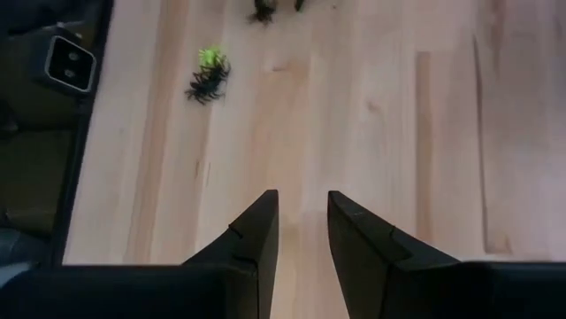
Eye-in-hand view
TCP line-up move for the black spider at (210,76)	Left: 7.8 cm, up: 3.3 cm
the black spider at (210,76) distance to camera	27.4 cm
